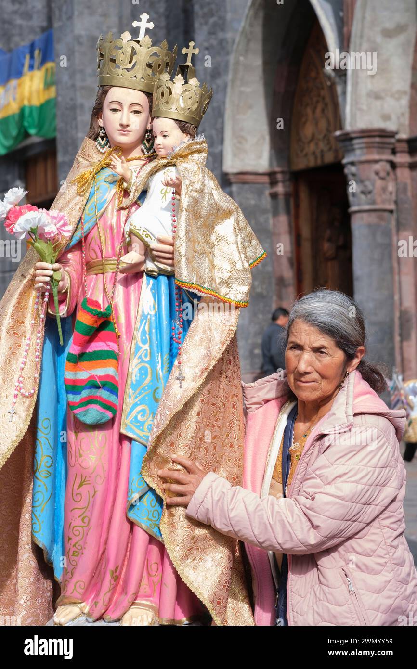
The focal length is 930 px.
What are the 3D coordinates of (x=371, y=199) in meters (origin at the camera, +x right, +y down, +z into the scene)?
(1.54, -1.27, 8.80)

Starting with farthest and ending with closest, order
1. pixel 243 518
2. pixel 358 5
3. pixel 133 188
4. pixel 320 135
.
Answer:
1. pixel 320 135
2. pixel 358 5
3. pixel 133 188
4. pixel 243 518

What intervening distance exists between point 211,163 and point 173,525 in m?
8.14

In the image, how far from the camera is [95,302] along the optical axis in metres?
3.34

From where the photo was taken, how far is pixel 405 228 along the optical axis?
9.21 m

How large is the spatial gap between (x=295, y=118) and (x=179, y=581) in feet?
27.2

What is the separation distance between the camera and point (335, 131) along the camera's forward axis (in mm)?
10164

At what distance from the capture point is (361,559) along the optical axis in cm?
291

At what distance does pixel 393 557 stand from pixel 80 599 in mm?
1152

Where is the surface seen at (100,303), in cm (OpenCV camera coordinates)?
(-40, -11, 344)

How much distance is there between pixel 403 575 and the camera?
2.94m

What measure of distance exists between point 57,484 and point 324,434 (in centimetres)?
116

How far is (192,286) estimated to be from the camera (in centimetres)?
319

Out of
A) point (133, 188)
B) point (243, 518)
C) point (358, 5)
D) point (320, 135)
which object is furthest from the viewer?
point (320, 135)

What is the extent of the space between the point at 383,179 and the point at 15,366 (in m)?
6.02

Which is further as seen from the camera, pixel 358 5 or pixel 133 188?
pixel 358 5

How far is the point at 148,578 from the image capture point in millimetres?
3303

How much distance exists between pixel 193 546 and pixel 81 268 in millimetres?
1133

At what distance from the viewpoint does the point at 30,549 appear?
364cm

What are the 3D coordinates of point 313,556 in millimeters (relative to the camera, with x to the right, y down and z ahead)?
(338, 715, 2996)

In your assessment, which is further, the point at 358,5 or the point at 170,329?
the point at 358,5

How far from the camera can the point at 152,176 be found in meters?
3.41
